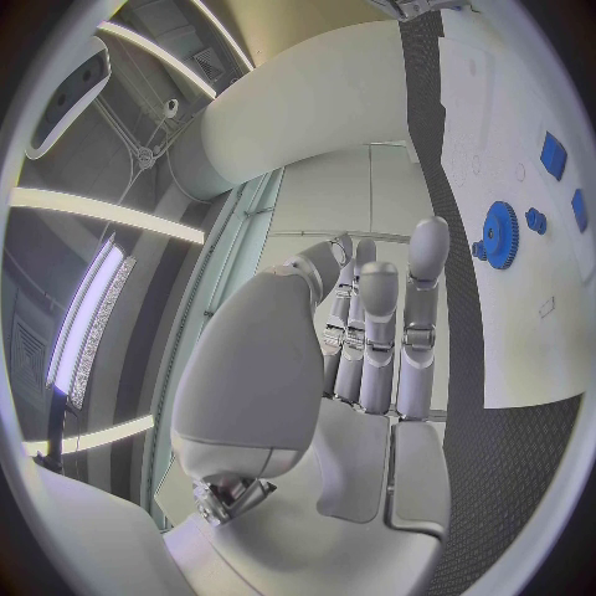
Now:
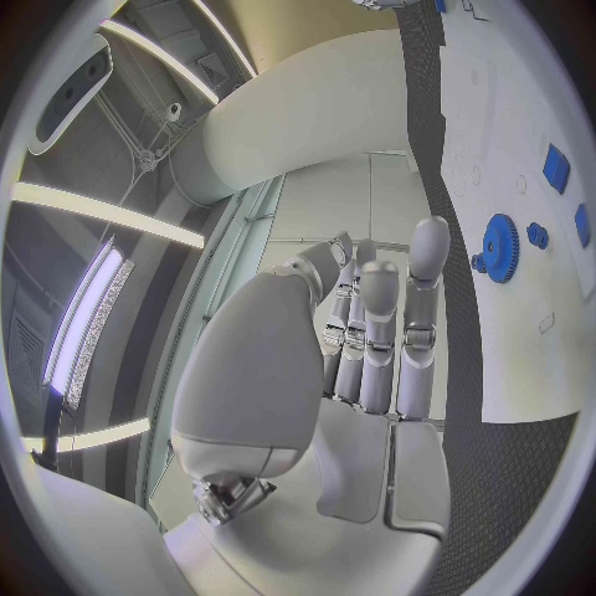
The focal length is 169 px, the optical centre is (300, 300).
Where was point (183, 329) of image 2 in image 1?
[184, 325]
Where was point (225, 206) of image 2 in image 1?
[224, 201]
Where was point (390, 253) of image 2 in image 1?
[391, 246]
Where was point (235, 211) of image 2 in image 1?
[234, 205]
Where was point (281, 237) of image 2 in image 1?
[281, 230]
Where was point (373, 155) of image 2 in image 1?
[372, 147]
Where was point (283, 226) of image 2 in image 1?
[283, 219]
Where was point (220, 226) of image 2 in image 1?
[220, 221]
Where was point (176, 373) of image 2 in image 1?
[179, 369]
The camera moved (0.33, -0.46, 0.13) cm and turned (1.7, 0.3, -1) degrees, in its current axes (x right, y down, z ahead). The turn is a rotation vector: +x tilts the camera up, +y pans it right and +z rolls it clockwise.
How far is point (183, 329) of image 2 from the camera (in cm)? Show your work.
In image 1: (184, 325)
Lens distortion: too large to triangulate
Depth by eye: about 139.4 cm
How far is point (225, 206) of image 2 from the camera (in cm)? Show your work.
In image 1: (224, 201)
Lens distortion: too large to triangulate
Depth by eye: about 160.2 cm
